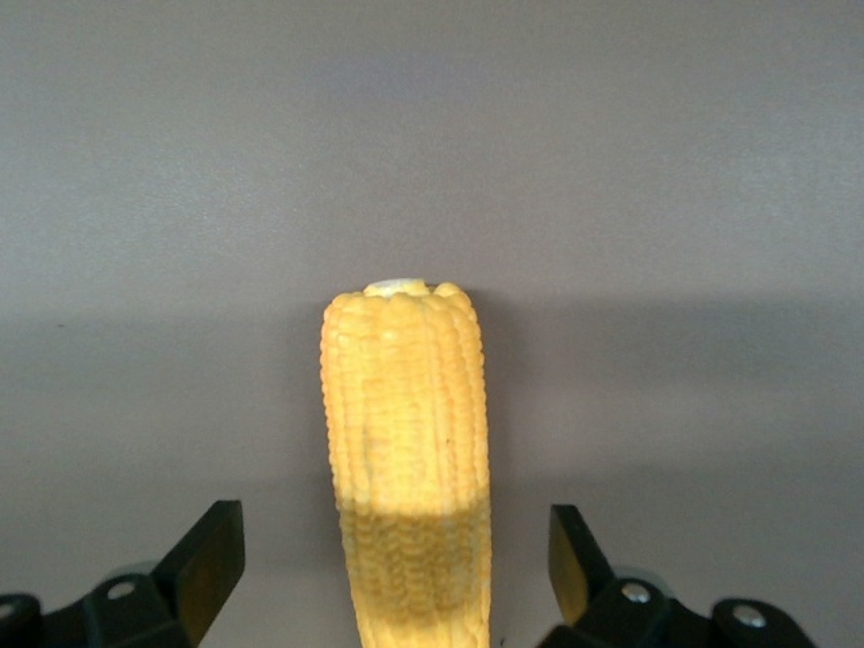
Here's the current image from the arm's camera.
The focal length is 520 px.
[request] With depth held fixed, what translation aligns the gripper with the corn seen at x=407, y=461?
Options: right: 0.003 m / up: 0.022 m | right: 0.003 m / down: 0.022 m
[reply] right: 0.003 m / up: 0.022 m
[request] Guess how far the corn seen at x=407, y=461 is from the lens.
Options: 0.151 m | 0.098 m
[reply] 0.151 m
